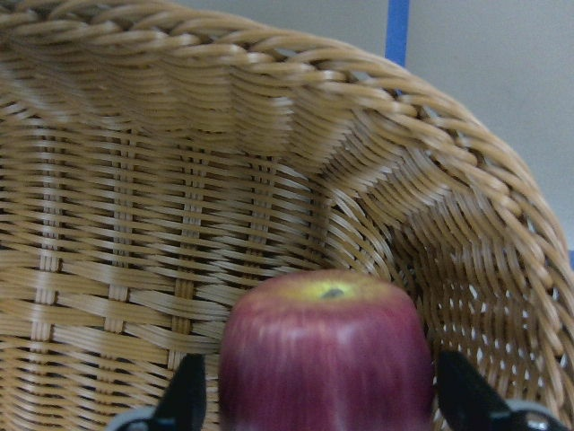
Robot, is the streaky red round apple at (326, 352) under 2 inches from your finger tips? yes
